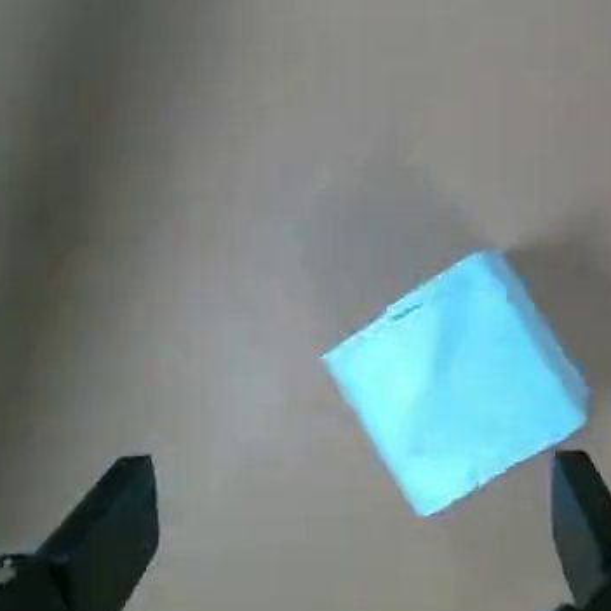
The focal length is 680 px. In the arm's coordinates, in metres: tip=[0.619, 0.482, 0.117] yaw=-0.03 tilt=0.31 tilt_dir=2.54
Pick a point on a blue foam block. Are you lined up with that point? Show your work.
Blue foam block: at (460, 380)
Where the gripper would land: (416, 407)
Error right in the image: about 0.014 m
Error up in the image: about 0.009 m
Image right, in the arm's axes = (cos(yaw), sin(yaw)) = (cos(-0.03), sin(-0.03)) = (1.000, -0.030)
Image up, in the arm's axes = (-sin(yaw), cos(yaw)) = (0.030, 1.000)
Move = error right * image right + error up * image up = 0.014 * (1.000, -0.030) + 0.009 * (0.030, 1.000) = (0.014, 0.009) m
Target = tip + move = (0.619, 0.482) + (0.014, 0.009) = (0.633, 0.491) m
Length of the move = sqrt(0.014^2 + 0.009^2) = 0.017 m
Lined up (within 0.02 m)? 0.017 < 0.02, so yes
